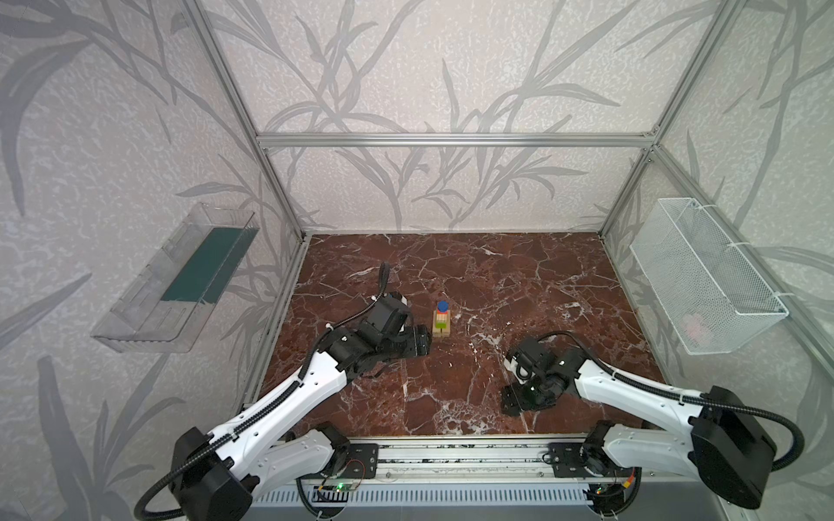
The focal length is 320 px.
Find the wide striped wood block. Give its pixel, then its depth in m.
(441, 318), 0.922 m
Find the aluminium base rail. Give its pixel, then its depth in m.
(487, 461), 0.765 m
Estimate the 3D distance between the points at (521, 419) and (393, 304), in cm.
48.7
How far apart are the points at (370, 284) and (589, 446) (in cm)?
75.9
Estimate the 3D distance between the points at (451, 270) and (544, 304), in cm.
32.7
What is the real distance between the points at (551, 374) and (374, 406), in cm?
47.1
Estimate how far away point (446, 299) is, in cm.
105.1
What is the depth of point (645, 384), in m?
0.50
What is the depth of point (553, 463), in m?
0.75
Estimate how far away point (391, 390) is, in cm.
86.4
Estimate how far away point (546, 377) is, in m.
0.65
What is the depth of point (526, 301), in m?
1.05
